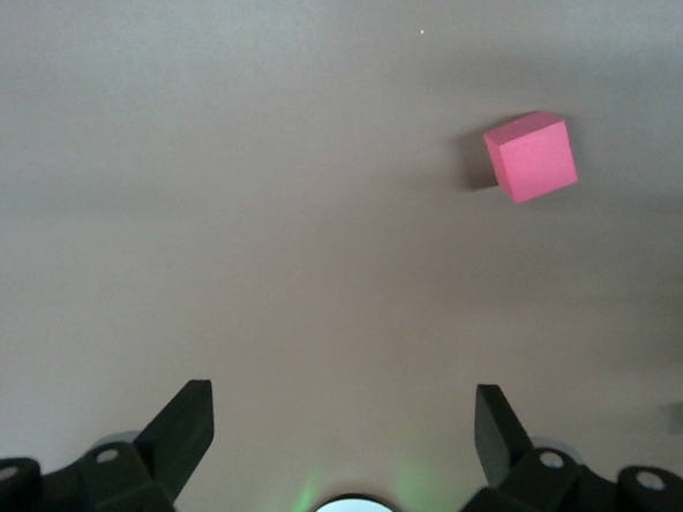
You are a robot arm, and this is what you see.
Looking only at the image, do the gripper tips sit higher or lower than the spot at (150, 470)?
Higher
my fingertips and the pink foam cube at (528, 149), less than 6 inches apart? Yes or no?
No
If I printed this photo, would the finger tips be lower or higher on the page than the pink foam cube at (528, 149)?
Lower
